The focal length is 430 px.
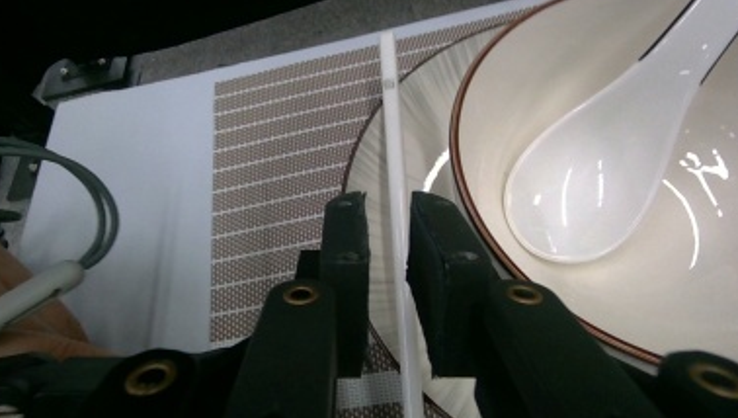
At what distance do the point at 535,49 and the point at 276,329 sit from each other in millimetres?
126

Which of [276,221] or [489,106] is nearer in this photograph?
[489,106]

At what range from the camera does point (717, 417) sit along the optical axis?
0.05m

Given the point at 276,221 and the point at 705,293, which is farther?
the point at 276,221

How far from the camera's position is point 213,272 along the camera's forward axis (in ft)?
0.64

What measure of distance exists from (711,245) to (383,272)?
0.355ft

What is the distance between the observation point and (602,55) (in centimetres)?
14.6

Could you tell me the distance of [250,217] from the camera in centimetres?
20.5

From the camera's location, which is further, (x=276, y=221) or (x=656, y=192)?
(x=276, y=221)

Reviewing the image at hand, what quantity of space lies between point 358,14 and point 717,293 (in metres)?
1.10

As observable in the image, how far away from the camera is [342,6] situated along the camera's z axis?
1117mm

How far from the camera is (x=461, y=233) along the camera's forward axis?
8.4 centimetres

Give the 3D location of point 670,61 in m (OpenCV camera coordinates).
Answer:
(0.091, -0.045, 0.131)

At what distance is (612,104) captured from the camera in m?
0.14

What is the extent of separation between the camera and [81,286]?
0.21 metres

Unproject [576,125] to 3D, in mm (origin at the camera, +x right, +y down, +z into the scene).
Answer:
(71, -28, 147)

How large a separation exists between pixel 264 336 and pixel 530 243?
0.373ft

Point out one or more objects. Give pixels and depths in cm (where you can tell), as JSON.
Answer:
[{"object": "grey cable", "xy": [102, 200]}, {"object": "bowl", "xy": [623, 292], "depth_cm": 14.8}, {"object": "brown-edged plate", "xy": [428, 86], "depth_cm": 18.6}, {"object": "white spoon", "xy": [614, 155], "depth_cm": 14.3}, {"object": "white chopstick", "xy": [391, 106], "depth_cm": 18.1}]
